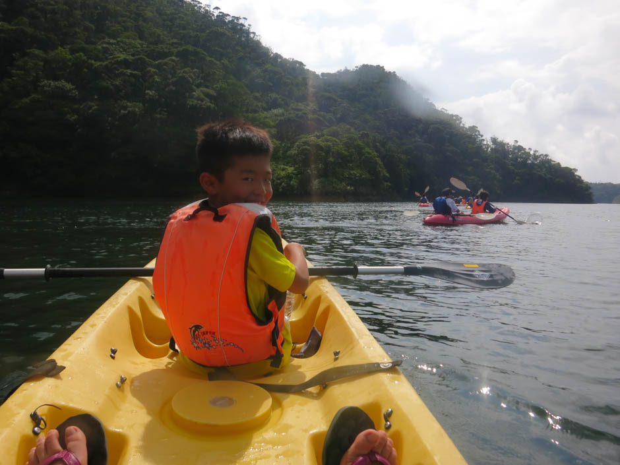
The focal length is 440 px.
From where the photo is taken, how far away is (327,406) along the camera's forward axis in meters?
1.65

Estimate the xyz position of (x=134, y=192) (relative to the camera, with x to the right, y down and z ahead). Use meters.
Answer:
(-12.53, -2.83, 31.48)

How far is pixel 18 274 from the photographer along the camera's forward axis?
2.83 metres

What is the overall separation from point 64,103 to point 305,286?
3288 centimetres

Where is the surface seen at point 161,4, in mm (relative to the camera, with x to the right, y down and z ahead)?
(-17463, -26836, 51875)

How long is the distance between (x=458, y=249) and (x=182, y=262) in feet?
24.5

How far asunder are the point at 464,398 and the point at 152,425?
6.08 feet

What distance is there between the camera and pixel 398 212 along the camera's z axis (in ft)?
72.6

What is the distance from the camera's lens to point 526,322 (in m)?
4.03

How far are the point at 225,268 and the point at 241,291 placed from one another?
10 cm

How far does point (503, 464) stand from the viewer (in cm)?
199

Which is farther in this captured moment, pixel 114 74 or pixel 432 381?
pixel 114 74

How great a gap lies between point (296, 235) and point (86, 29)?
120ft

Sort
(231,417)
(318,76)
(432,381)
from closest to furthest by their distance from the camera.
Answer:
(231,417), (432,381), (318,76)

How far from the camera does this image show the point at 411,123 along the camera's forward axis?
63.2m

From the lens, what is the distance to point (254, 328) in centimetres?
165

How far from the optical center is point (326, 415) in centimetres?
160

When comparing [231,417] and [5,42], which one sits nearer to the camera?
[231,417]

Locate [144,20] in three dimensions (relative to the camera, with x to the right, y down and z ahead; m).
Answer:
(-16.72, -21.41, 44.34)

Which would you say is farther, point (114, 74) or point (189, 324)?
point (114, 74)

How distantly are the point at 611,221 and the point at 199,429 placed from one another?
24.4 meters

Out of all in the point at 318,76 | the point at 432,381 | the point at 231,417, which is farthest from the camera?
the point at 318,76

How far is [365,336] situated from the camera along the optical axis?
2.12 meters
